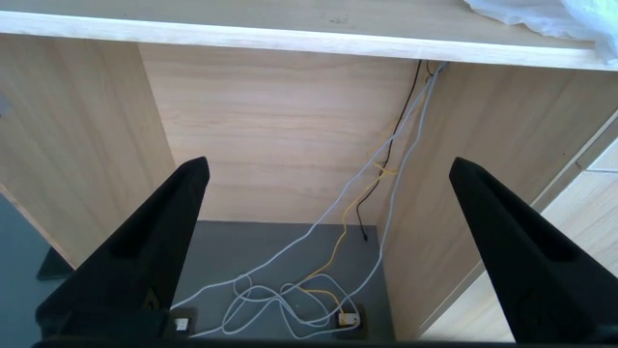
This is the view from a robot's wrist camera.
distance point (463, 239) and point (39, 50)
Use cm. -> It comes to 80.9cm.
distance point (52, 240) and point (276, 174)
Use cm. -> It comes to 63.7cm.
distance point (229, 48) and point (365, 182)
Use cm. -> It comes to 59.5cm.
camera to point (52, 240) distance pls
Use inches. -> I'd say 21.4in.
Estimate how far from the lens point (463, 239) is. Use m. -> Estimated at 0.670m.
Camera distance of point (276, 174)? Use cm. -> Roughly 108.2cm from the viewpoint.
